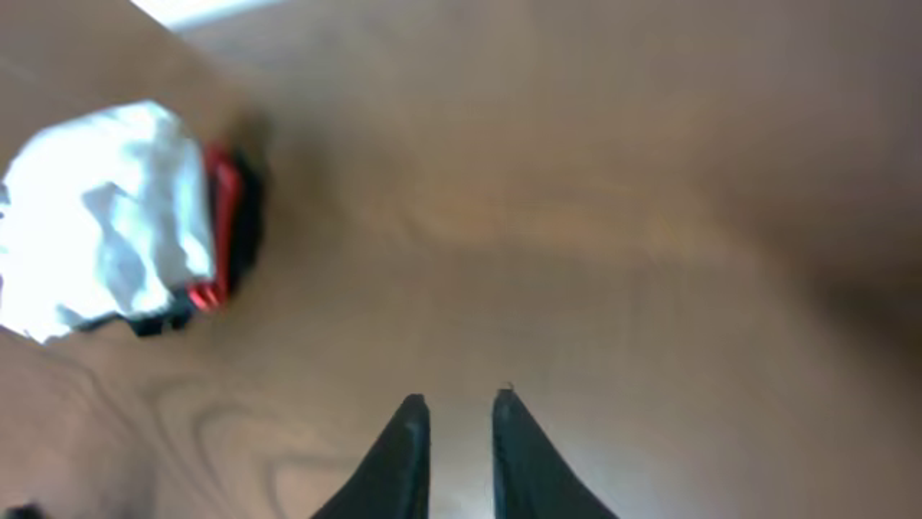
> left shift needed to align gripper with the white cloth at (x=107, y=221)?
yes
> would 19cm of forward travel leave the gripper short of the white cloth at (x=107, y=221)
yes
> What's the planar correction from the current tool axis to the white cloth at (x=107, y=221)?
31.3cm to the left, 7.0cm down
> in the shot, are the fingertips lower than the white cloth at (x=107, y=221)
yes
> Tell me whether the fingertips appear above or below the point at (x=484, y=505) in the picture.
above
